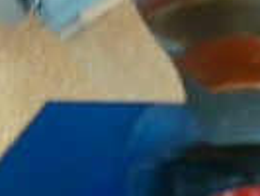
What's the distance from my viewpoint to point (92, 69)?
41.1 cm from the camera.
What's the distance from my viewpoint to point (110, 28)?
41.5 cm from the camera.
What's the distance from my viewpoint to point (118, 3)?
41.6 cm from the camera.
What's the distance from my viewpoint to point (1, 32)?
42.9 cm from the camera.
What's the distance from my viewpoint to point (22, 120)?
41.2 cm from the camera.
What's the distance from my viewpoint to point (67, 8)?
34.9 cm from the camera.
